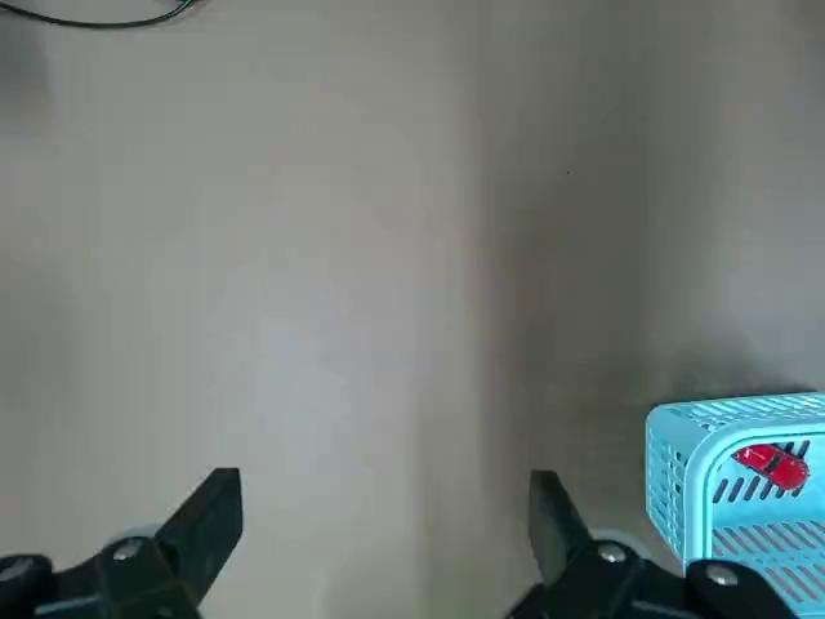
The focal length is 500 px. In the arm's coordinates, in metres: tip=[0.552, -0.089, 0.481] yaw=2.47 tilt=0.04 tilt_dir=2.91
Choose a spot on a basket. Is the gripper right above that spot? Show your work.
Basket: pixel (700, 471)
Spot straight below the gripper: (402, 314)
Offset right in the image ≈ 0.288 m
Offset up in the image ≈ -0.138 m
Image right, in the arm's axes = (cos(yaw), sin(yaw)) = (cos(2.47), sin(2.47)) = (-0.783, 0.622)
Image up, in the arm's axes = (-sin(yaw), cos(yaw)) = (-0.622, -0.783)
Move = offset right × image right + offset up × image up = 0.288 × (-0.783, 0.622) + (-0.138) × (-0.622, -0.783) = (-0.140, 0.287) m
Target = tip + move = (0.552, -0.089) + (-0.140, 0.287) = (0.412, 0.198) m
Distance to move = √((-0.140)² + 0.287²) = 0.319 m
Lined up (within 0.02 m)? 0.319 ≥ 0.02, so no
